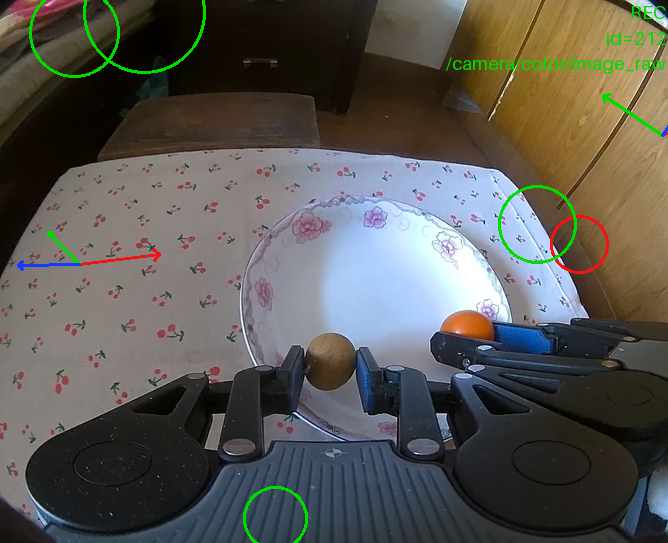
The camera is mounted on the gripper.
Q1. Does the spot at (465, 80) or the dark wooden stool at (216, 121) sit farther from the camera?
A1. the spot at (465, 80)

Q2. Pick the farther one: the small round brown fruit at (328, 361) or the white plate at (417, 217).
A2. the white plate

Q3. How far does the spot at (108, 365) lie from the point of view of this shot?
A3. 16.6 centimetres

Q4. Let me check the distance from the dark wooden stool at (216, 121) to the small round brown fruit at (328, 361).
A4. 34.3 centimetres

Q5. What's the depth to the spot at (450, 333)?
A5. 17.4 centimetres

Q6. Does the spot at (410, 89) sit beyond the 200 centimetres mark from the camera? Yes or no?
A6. no

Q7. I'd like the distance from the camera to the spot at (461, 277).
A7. 23.7 centimetres

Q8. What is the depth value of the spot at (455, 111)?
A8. 104.0 centimetres

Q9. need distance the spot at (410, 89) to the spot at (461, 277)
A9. 124.7 centimetres

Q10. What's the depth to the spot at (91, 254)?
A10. 20.9 centimetres

